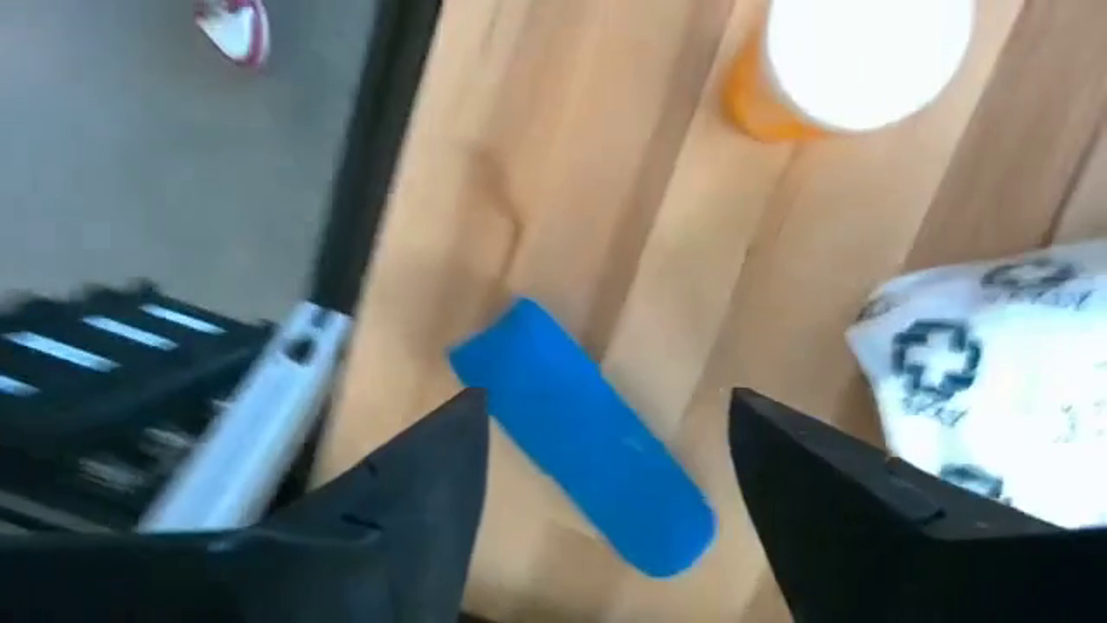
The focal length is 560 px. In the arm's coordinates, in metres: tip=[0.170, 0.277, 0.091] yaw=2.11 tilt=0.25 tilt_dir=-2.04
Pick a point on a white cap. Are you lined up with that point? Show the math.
White cap: pixel (862, 54)
Where the gripper would land: (629, 323)
Gap right in the picture ≈ 0.052 m
Gap up in the picture ≈ 0.073 m
Picture right, in the arm's axes = (cos(yaw), sin(yaw)) = (cos(2.11), sin(2.11)) = (-0.513, 0.858)
Picture up, in the arm's axes = (-sin(yaw), cos(yaw)) = (-0.858, -0.513)
Move = gap right × picture right + gap up × picture up = 0.052 × (-0.513, 0.858) + 0.073 × (-0.858, -0.513) = (-0.089, 0.007) m
Target = tip + move = (0.170, 0.277) + (-0.089, 0.007) = (0.081, 0.284) m
Length of the move = √((-0.089)² + 0.007²) = 0.089 m
Lined up (within 0.02 m)? 0.089 ≥ 0.02, so no
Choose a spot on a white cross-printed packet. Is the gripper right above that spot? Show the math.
White cross-printed packet: pixel (978, 336)
Where the gripper would land: (629, 323)
Gap right in the picture ≈ 0.097 m
Gap up in the picture ≈ 0.006 m (measured in the arm's xy plane; from this camera angle, the point appears below the landing spot)
Picture right, in the arm's axes = (cos(yaw), sin(yaw)) = (cos(2.11), sin(2.11)) = (-0.513, 0.858)
Picture up, in the arm's axes = (-sin(yaw), cos(yaw)) = (-0.858, -0.513)
Move = gap right × picture right + gap up × picture up = 0.097 × (-0.513, 0.858) + 0.006 × (-0.858, -0.513) = (-0.055, 0.080) m
Target = tip + move = (0.170, 0.277) + (-0.055, 0.080) = (0.115, 0.357) m
Length of the move = √((-0.055)² + 0.080²) = 0.097 m
Lined up (within 0.02 m)? 0.097 ≥ 0.02, so no
